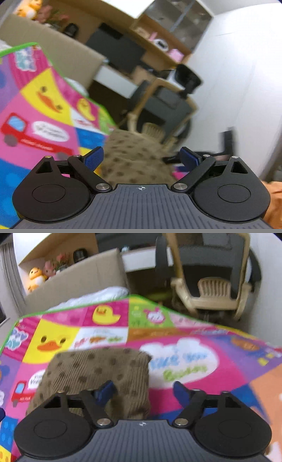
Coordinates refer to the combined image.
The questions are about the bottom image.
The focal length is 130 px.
**Question:** From the camera's point of view, which is nearer: pixel (79, 331) or the play mat seen at (164, 400)?
**Answer:** play mat seen at (164, 400)

**Question:** What's the spatial distance between pixel (79, 331) and the play mat seen at (164, 400)? Use cm. Digits only.
**Answer:** 40.0

**Question:** Determine the additional camera distance of pixel (189, 357) over pixel (173, 414). Use cm. Digits only.
**Answer:** 6.8

**Question:** Which is farther out, pixel (202, 383) or pixel (72, 256)?
**Answer:** pixel (72, 256)

**Question:** how far pixel (72, 256) from pixel (193, 255)
Use cm. Digits only.
**Answer:** 152.4

**Question:** For this photo, is pixel (193, 255) or pixel (139, 285) closer to the camera?
**Answer:** pixel (193, 255)

**Question:** How far is pixel (139, 285) to pixel (173, 414)? Use cm. Digits only.
**Answer:** 130.8

**Question:** How far is pixel (202, 383) to pixel (189, 357)? Use cm. Digits only.
**Answer:** 5.7

